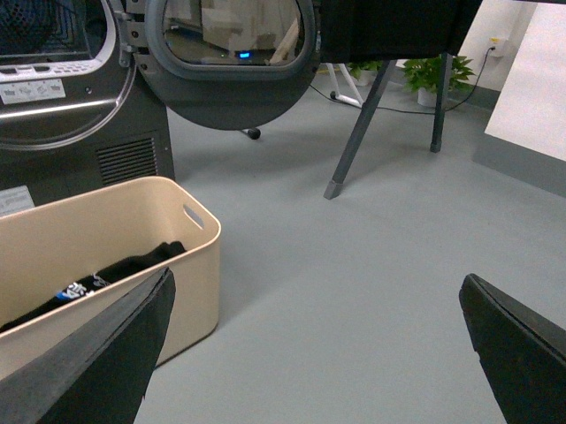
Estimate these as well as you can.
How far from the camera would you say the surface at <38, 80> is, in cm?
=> 81.6
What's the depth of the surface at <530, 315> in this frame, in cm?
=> 8.0
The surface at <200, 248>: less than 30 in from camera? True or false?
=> true
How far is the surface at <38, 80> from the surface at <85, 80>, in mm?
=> 97
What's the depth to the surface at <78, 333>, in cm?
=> 7.2
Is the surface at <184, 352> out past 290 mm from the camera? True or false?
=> true
